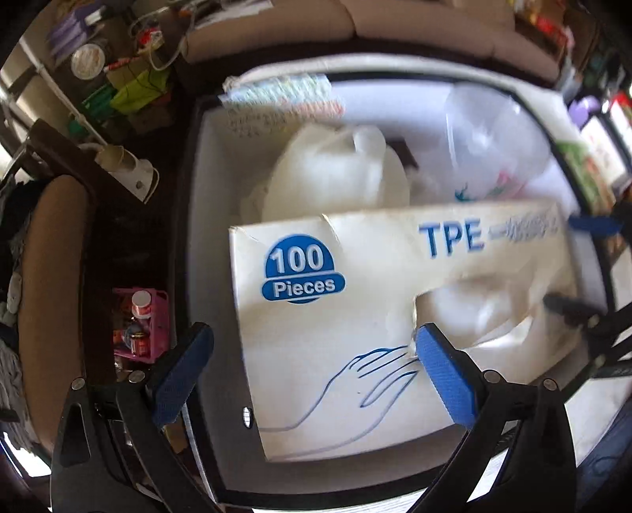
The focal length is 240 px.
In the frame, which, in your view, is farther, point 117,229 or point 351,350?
point 117,229

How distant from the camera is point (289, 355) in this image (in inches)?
4.22

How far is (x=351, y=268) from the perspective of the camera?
11.5 cm

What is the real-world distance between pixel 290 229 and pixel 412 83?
0.179 m

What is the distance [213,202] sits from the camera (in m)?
0.169

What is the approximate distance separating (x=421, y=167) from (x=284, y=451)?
0.283m

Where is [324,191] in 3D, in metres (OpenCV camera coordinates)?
(0.006, -0.038, 0.145)

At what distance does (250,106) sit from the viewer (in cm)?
17.4

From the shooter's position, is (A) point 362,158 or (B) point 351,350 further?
(A) point 362,158

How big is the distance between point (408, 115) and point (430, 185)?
7.8cm

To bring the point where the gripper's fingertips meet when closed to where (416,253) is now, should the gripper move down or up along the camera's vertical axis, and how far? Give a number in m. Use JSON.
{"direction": "up", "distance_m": 0.035}

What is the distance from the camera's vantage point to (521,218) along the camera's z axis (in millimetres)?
119

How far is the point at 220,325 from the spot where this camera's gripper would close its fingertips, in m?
0.062

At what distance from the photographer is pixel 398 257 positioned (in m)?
0.116

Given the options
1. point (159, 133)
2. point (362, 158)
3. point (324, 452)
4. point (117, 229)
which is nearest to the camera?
point (324, 452)

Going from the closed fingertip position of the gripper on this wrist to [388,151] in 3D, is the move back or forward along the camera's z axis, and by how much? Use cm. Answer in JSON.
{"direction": "forward", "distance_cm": 3.4}

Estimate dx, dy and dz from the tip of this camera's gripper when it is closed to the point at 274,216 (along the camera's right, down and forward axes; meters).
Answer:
(-0.025, -0.059, 0.023)

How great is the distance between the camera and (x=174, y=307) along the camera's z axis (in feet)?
0.352

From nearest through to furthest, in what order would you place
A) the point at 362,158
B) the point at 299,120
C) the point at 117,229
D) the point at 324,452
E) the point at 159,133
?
1. the point at 324,452
2. the point at 362,158
3. the point at 299,120
4. the point at 117,229
5. the point at 159,133

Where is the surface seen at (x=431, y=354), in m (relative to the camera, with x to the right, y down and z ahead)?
(0.050, 0.043, 0.089)

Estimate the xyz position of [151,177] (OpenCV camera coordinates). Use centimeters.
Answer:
(-65.4, -31.2, 78.7)

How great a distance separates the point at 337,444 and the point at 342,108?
0.255 meters

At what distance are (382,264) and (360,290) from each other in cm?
1.7

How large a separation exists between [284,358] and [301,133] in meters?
0.165

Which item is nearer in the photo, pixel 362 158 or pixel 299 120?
pixel 362 158

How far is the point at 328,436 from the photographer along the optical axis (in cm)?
10.6

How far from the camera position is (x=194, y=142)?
0.147 metres
